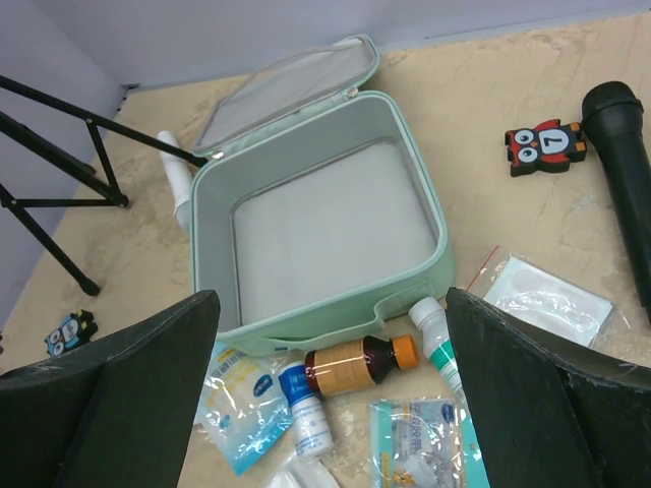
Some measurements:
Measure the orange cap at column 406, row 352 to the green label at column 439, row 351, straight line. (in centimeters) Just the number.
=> 3
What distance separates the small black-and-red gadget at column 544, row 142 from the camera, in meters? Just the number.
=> 0.40
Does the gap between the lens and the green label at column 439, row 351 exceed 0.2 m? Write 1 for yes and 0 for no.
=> 1
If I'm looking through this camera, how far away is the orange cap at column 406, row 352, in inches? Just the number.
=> 14
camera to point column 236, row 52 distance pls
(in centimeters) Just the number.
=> 67
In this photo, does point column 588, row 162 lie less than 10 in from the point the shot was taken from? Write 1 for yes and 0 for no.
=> 0
